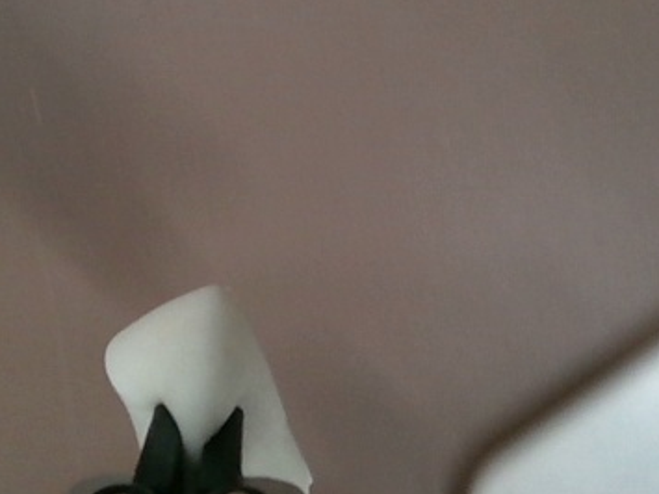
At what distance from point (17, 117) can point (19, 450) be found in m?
0.137

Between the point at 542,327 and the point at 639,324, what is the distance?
0.035m

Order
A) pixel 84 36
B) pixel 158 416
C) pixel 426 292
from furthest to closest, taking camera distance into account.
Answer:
pixel 426 292, pixel 84 36, pixel 158 416

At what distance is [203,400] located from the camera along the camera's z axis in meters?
0.156

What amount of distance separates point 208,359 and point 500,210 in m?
0.146

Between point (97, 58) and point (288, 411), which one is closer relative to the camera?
point (97, 58)

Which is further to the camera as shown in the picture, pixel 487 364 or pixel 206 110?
pixel 487 364

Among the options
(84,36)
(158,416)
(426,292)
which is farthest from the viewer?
(426,292)

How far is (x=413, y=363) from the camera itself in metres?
0.285

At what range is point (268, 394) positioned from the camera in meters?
0.183

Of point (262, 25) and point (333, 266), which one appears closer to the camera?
point (262, 25)

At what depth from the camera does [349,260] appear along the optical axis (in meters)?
0.275

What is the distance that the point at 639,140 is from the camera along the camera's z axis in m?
0.269

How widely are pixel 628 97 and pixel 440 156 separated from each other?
6.8 cm

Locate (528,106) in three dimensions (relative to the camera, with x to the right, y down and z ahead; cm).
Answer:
(7.0, -5.1, 26.5)

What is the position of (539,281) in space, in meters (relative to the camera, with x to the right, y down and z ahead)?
(0.077, 0.012, 0.279)

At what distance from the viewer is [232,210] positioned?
0.270 metres

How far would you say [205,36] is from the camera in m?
0.256

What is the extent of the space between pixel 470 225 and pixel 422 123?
4.2 cm

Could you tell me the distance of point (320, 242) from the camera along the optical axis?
0.274 m

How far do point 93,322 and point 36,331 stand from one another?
0.024 metres

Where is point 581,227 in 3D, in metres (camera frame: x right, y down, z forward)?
(0.091, -0.008, 0.275)

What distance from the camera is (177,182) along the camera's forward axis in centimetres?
26.7
